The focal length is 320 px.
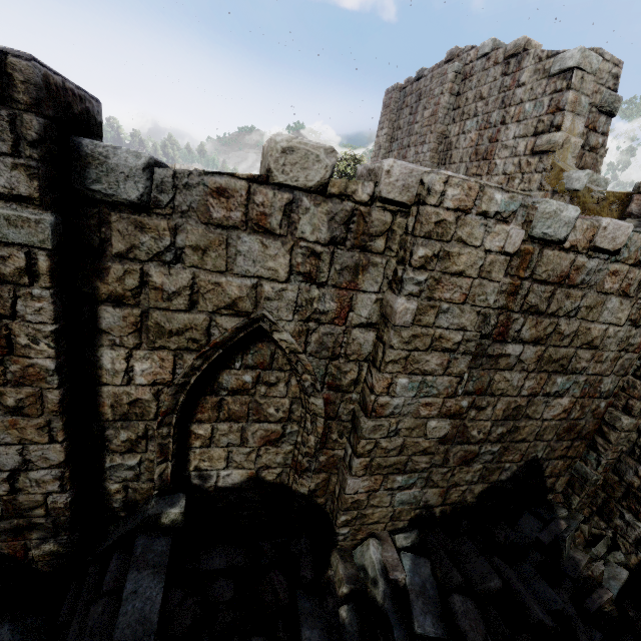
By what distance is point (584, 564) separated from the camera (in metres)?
5.65

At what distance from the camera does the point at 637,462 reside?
595 cm

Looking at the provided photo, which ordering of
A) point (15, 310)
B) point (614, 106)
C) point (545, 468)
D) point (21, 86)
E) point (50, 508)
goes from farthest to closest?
1. point (614, 106)
2. point (545, 468)
3. point (50, 508)
4. point (15, 310)
5. point (21, 86)

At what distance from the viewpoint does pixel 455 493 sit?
5.85 metres

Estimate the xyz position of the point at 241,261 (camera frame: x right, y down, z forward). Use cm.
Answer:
(-84, -62, 341)

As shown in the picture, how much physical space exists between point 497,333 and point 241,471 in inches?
169

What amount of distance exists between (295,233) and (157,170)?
140 centimetres

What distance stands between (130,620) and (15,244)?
11.8 ft

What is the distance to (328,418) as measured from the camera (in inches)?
176

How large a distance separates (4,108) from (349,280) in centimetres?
317

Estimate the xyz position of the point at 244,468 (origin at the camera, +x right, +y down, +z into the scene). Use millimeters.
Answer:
(-1124, 2197, 4766)

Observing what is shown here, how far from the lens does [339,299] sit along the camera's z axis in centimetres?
385

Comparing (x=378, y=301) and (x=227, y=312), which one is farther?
(x=378, y=301)

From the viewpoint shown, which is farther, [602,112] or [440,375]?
[602,112]

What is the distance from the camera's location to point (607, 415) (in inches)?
241

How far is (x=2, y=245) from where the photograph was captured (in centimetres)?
255

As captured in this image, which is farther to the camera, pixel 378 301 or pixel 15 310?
pixel 378 301

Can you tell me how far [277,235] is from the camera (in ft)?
11.2

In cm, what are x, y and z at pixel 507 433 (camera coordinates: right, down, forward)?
(326, 197, 560)

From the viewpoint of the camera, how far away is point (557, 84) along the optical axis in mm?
8180

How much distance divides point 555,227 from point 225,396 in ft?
16.0

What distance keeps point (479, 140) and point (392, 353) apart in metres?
10.2

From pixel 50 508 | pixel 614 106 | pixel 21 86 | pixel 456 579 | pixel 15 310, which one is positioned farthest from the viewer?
pixel 614 106
